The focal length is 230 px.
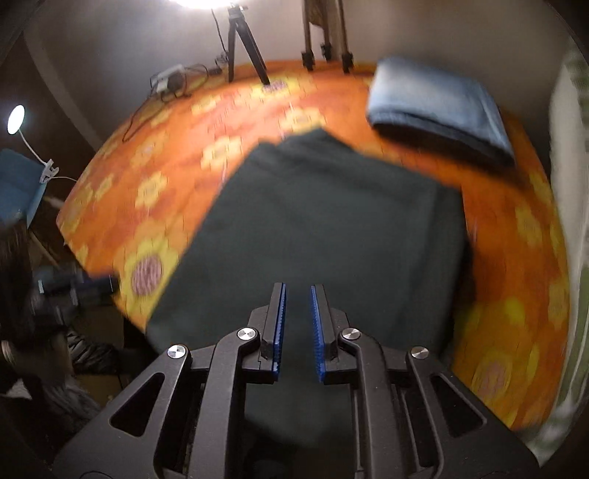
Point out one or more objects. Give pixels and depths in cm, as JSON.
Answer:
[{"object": "pants", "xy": [324, 228], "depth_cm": 18.8}]

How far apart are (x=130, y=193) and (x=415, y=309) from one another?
0.43 metres

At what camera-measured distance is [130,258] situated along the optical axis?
246 mm

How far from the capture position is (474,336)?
0.15m

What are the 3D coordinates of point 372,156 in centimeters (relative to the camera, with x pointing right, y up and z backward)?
(7.9, 8.0, -21.4)

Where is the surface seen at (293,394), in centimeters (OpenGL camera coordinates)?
(-0.1, -11.4, -13.4)

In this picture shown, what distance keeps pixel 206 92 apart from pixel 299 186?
17.24 inches

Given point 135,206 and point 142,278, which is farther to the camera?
point 135,206

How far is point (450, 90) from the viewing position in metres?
0.27

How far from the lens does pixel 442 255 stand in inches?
5.83

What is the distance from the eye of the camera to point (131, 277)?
0.23 metres

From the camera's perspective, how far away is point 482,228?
7.82 inches

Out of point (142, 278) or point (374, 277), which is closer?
point (374, 277)

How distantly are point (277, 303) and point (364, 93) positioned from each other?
15.65 inches

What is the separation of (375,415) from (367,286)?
0.12 m

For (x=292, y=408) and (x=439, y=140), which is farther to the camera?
(x=439, y=140)

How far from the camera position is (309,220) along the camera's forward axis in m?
0.20

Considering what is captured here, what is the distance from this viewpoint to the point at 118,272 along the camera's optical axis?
0.24 meters
